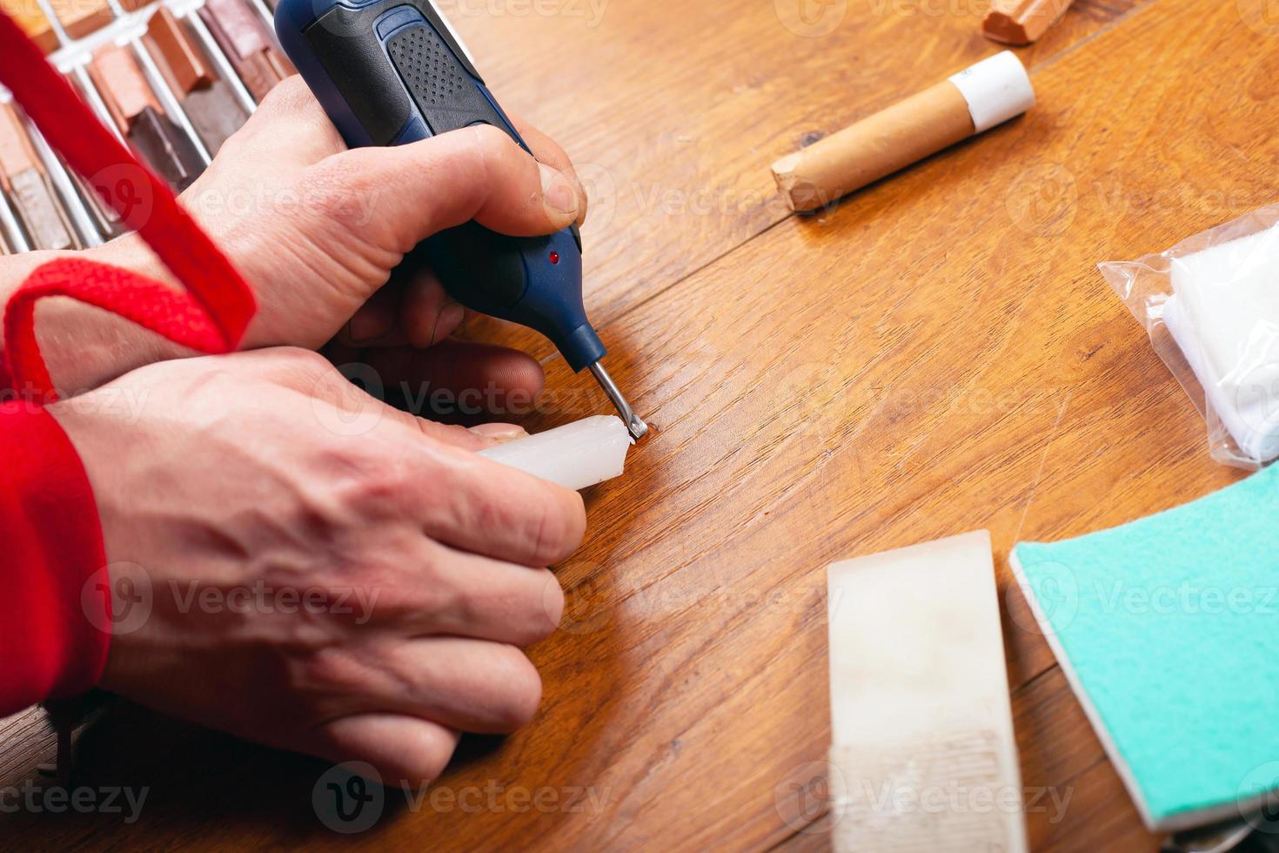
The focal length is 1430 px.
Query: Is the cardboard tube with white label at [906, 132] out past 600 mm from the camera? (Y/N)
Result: N.
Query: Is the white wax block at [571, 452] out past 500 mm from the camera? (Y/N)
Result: N.
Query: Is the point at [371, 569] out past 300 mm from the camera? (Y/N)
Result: N.
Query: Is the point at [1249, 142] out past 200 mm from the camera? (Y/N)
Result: Y.
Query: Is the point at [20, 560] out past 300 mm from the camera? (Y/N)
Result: N.
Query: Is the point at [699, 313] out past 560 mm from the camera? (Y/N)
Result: N.
